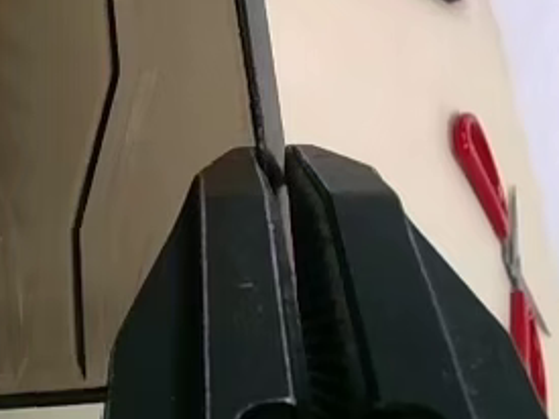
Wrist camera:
1. So is the spot at pixel (322, 328) further from the camera than 36 millimeters, would you say?
Yes.
2. What's the depth to the spot at pixel (295, 379)? Give it in mm. Just the number.
65
3. How far away from the viewer does the spot at pixel (61, 222) sit? Give it in mm. Just the number.
124
4. Which of the spot at pixel (139, 413) or the spot at pixel (155, 39) is the shorter distance from the camera?
spot at pixel (139, 413)
5. Depth estimate for the spot at pixel (344, 161), please. Give it in mm. Just the number.
92
6. What distance separates the spot at pixel (149, 108) from the camera? Give it in mm. Just the number.
119
